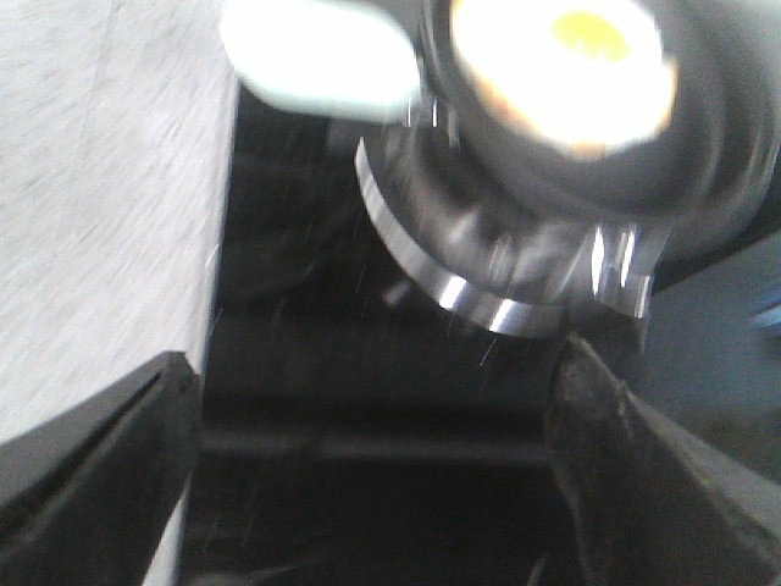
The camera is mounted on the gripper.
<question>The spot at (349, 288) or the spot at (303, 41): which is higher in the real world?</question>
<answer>spot at (303, 41)</answer>
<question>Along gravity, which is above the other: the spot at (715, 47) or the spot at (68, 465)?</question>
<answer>spot at (68, 465)</answer>
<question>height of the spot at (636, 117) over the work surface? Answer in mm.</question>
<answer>73</answer>
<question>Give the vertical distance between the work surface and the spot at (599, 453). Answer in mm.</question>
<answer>177</answer>
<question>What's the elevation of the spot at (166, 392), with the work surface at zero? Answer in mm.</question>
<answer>158</answer>
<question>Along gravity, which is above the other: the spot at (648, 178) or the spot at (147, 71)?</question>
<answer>spot at (648, 178)</answer>
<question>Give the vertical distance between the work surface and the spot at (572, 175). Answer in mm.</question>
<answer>74</answer>
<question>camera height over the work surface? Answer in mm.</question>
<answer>258</answer>
